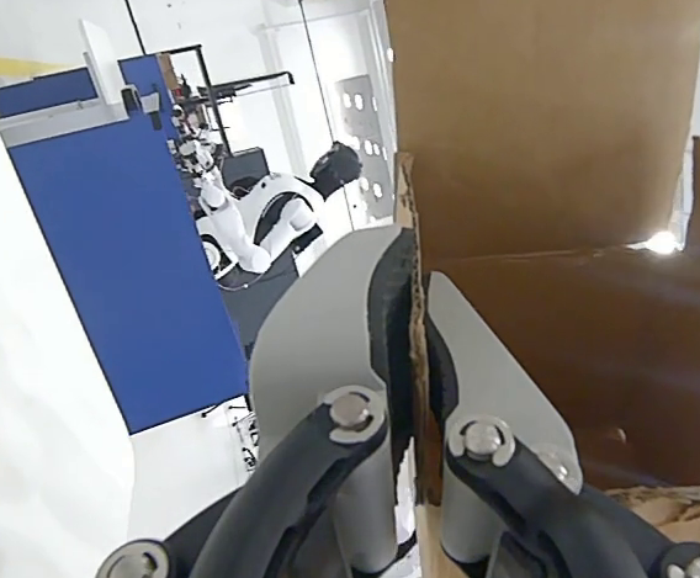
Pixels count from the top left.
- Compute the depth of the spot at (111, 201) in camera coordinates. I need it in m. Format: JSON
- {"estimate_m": 1.076}
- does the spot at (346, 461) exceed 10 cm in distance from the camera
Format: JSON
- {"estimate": false}
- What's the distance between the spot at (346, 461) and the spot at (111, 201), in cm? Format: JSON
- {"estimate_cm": 108.9}
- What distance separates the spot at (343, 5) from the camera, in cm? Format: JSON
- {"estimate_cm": 713.8}
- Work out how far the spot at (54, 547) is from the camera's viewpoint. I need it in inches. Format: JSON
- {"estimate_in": 16.2}
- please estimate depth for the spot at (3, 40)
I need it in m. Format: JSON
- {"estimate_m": 3.186}
